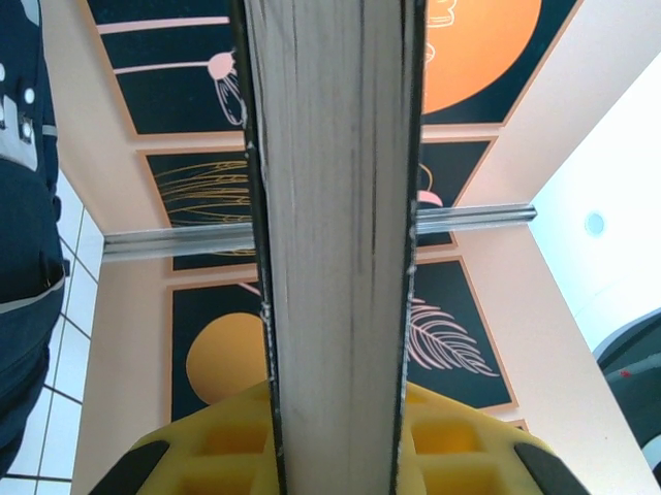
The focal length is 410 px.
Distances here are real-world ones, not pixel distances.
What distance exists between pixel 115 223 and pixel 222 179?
23.5cm

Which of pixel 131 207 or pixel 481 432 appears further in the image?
pixel 131 207

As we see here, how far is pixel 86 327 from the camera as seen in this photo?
2.086 feet

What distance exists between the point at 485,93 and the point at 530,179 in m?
0.318

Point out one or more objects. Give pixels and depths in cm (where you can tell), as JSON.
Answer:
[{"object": "large dark-covered book", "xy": [336, 237]}, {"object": "dark floral wall panels", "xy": [208, 196], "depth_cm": 76.2}, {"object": "navy-blue fabric backpack", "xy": [21, 205], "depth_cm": 34.0}]

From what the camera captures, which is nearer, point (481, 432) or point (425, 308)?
point (481, 432)

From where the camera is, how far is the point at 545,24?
564 millimetres

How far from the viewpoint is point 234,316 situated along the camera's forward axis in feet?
2.595

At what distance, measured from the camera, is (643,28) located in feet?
1.962

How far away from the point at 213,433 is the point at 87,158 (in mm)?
682

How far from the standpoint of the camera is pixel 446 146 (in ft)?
2.472

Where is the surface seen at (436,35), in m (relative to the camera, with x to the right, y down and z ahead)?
(0.147, -0.293, 0.553)

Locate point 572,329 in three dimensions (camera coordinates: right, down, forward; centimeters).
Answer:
(50.7, 16.6, 84.2)

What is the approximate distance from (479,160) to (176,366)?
0.693 meters

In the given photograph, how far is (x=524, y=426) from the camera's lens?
2.423ft

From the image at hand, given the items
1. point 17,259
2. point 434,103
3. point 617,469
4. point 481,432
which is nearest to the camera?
point 481,432

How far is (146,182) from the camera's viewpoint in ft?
2.288

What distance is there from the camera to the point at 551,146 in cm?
80.5
